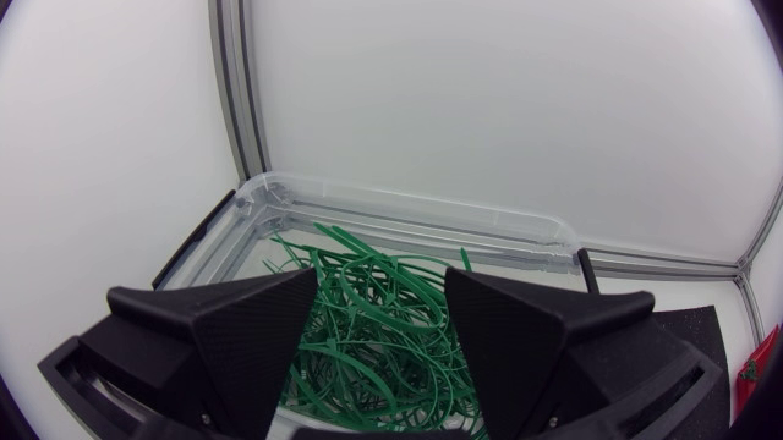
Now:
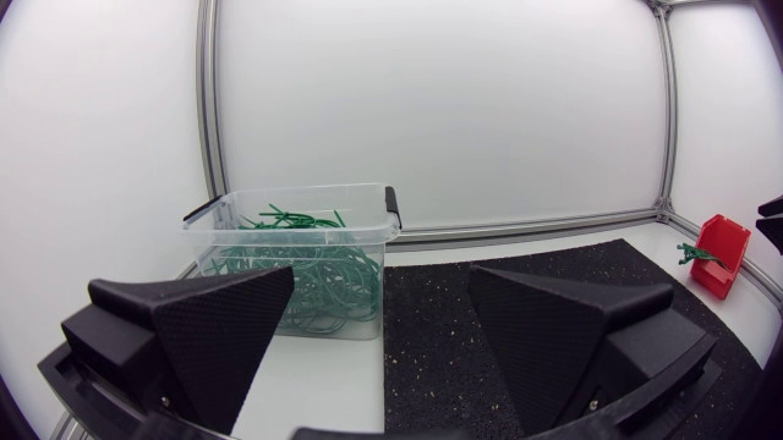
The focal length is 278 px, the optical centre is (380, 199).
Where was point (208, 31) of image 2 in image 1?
out of view
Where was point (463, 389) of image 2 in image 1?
out of view
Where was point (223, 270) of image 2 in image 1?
hidden
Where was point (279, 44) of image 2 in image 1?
out of view
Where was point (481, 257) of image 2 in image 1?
hidden
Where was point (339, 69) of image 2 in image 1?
out of view
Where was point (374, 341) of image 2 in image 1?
out of view
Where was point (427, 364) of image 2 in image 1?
out of view
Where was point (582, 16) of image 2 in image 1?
out of view
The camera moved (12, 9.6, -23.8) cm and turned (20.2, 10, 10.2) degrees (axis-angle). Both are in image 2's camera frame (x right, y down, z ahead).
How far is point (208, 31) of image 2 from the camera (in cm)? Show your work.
In image 1: out of view, so can't triangulate
Estimated depth ≈ 44.2 cm
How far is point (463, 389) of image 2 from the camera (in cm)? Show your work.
In image 1: out of view, so can't triangulate
Estimated depth ≈ 23.8 cm
